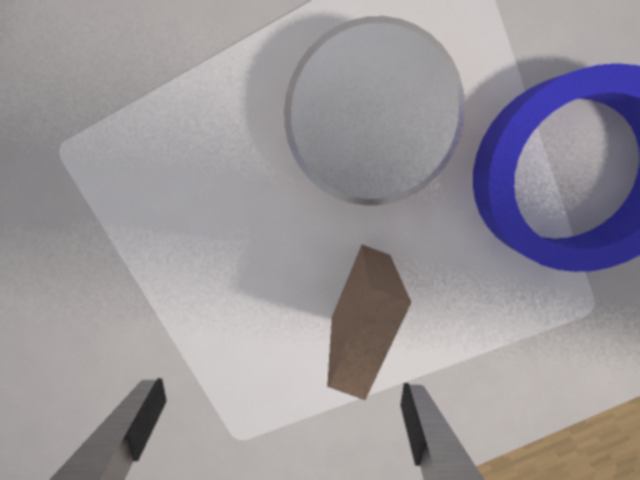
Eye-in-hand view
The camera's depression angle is 75°.
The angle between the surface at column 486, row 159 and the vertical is 1°.
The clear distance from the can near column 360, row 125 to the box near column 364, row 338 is 3 cm.
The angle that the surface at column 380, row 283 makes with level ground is 90°.
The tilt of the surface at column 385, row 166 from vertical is 90°.
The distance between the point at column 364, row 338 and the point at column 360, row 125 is 10 cm.
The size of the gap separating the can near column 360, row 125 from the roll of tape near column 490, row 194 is 2 cm.
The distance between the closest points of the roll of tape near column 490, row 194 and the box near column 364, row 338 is 6 cm.
